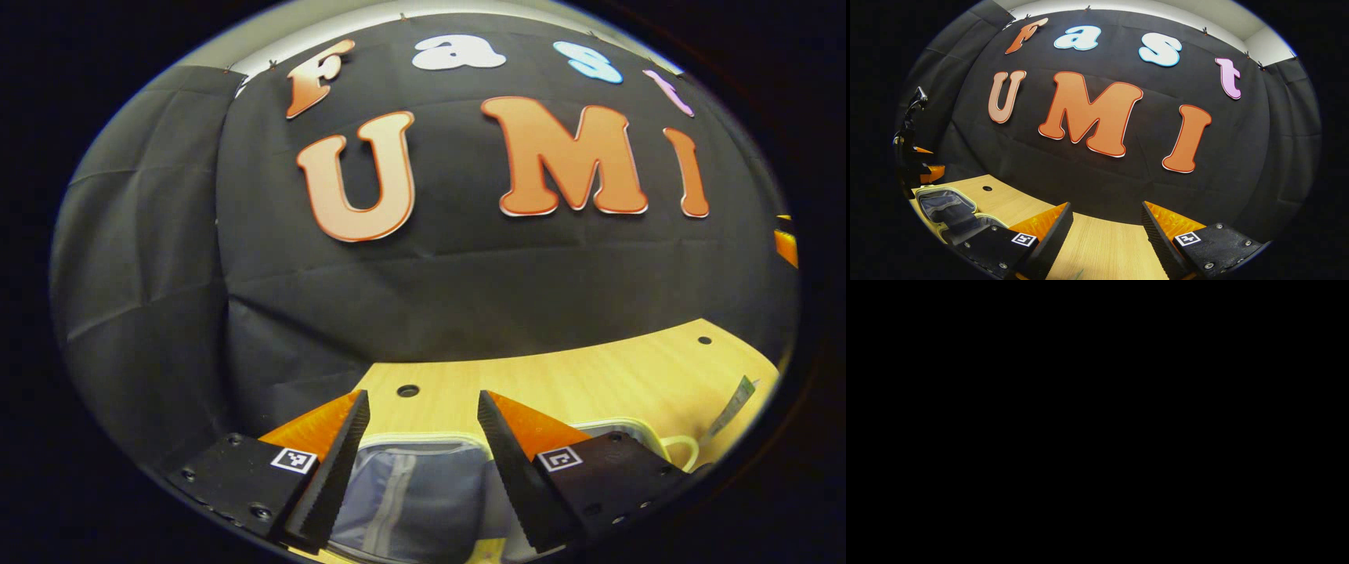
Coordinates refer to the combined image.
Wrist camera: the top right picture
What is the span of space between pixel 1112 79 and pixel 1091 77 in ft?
0.272

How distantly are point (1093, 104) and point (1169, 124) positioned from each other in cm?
28.7

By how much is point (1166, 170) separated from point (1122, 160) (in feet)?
0.576

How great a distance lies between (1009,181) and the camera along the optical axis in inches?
24.19

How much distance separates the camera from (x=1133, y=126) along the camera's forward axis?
0.508m

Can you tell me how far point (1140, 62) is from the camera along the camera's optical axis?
48.7 centimetres

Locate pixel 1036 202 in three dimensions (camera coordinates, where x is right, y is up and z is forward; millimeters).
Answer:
(-287, -313, 574)

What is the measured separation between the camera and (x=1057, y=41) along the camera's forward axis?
20.60 inches

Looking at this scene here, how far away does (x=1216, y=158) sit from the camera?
478 millimetres

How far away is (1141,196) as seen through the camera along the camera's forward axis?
1.742 ft

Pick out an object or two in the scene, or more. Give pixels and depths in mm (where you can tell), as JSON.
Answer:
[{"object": "open suitcase", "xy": [946, 204]}, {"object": "light wooden table", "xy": [1103, 244], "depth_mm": 416}]

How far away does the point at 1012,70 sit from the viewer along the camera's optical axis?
559 mm

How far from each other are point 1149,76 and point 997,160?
2.685 ft

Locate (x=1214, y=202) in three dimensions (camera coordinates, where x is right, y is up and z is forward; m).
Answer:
(0.550, -0.331, 0.492)

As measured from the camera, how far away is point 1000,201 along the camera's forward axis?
460 mm
